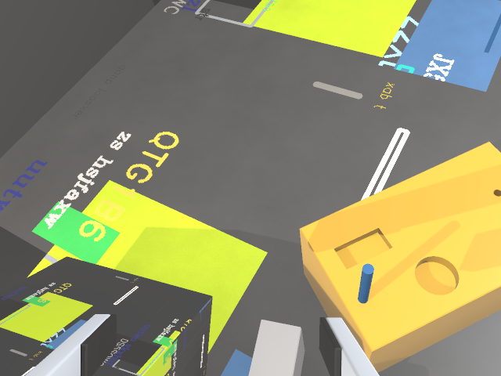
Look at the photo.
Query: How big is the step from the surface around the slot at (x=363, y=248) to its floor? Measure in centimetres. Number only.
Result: 0.5
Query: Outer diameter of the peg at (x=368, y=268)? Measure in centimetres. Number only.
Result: 0.5
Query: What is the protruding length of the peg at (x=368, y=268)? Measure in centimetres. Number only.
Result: 3.3
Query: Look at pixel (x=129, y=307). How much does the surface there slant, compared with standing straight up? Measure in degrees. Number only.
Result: 49
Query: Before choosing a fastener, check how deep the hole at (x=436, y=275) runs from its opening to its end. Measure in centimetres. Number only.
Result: 0.6
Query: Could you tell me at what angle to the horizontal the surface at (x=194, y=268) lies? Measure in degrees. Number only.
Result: 0
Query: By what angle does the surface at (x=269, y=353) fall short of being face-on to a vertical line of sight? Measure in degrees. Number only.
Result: 0
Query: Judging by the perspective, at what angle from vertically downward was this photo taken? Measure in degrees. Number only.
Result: 35
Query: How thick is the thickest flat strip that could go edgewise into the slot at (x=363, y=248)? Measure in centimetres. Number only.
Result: 1.2
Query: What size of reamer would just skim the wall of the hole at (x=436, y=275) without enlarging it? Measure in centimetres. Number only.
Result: 1.9
